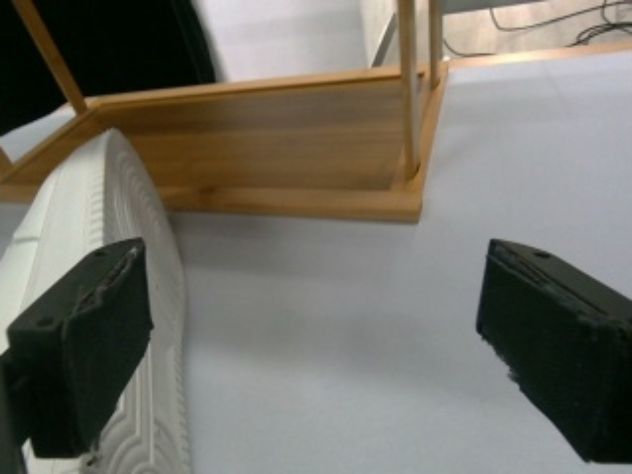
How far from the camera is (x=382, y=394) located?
0.201 m

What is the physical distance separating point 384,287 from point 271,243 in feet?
0.277

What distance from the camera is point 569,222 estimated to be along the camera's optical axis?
10.20 inches

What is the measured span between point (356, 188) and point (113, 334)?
0.826 ft

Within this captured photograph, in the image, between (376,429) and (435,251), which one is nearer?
(376,429)

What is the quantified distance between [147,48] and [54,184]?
1.720 meters

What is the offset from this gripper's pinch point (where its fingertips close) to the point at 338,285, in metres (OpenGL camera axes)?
(0.015, -0.022, -0.142)

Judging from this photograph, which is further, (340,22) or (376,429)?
(340,22)

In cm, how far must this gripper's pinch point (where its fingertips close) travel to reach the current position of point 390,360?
12.0

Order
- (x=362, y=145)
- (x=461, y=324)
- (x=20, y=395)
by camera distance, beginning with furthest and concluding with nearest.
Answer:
(x=362, y=145) > (x=461, y=324) > (x=20, y=395)

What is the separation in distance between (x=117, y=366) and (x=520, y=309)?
0.249ft

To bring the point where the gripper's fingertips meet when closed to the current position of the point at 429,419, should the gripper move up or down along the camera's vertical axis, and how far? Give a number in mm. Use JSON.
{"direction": "down", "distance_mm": 72}

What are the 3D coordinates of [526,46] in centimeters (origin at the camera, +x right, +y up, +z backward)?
(90.2, 82.4, -193.4)

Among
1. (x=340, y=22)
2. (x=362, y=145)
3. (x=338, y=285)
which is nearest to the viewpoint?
(x=338, y=285)

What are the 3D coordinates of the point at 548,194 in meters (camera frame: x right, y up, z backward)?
(0.143, 0.026, -0.280)

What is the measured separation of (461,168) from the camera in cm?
31.5

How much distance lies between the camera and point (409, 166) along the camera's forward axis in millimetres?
299

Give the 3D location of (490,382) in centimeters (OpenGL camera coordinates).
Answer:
(7.7, -6.4, -19.8)

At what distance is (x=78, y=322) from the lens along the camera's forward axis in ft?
0.209

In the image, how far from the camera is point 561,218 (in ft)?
0.862

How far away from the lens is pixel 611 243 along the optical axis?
0.242m

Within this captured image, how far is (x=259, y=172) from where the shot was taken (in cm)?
35.6

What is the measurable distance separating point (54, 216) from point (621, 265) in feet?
0.906

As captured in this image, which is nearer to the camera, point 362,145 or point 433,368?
point 433,368

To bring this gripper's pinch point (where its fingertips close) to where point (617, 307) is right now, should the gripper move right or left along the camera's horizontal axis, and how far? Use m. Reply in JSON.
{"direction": "right", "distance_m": 0.048}

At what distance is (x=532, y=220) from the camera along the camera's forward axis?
0.265 metres

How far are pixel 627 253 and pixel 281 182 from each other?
0.220 m
